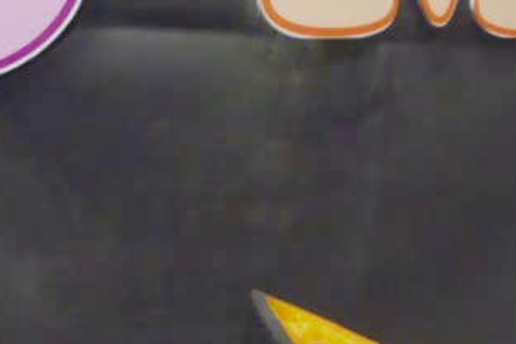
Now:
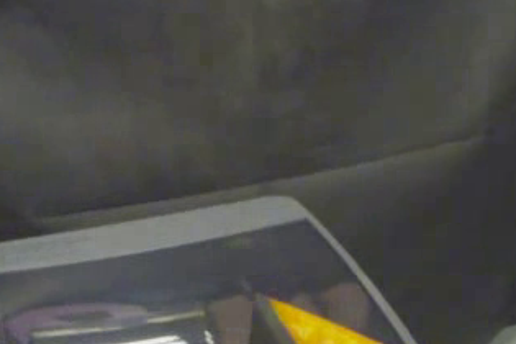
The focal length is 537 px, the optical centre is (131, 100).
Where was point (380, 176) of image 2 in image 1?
out of view
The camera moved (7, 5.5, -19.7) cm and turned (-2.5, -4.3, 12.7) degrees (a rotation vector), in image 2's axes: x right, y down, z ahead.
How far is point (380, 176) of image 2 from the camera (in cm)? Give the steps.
Match in image 1: out of view, so can't triangulate
Depth ≈ 51.5 cm
